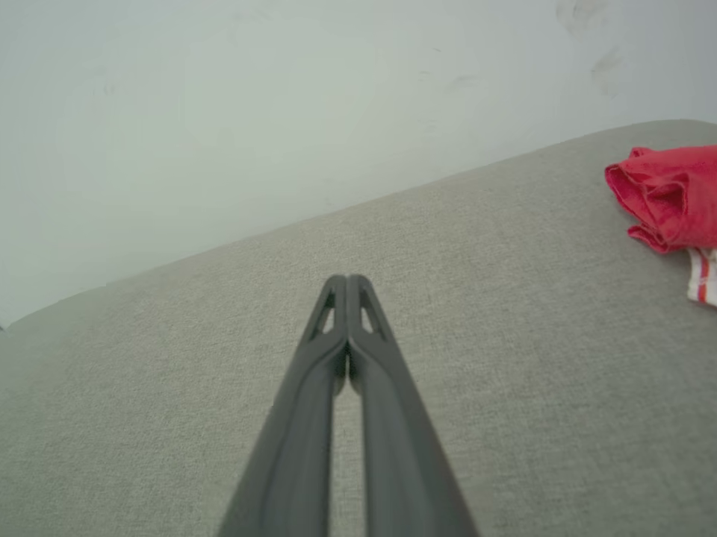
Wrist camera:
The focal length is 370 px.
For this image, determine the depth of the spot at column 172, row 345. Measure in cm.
Maybe 32.7 centimeters.
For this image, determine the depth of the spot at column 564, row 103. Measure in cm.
Maybe 56.8 centimeters.
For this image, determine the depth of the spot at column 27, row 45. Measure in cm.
Maybe 53.6 centimeters.
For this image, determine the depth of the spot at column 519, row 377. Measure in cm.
Maybe 20.0 centimeters.
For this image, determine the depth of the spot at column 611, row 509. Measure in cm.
Maybe 14.8 centimeters.
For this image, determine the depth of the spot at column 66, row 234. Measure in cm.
Maybe 74.1 centimeters.
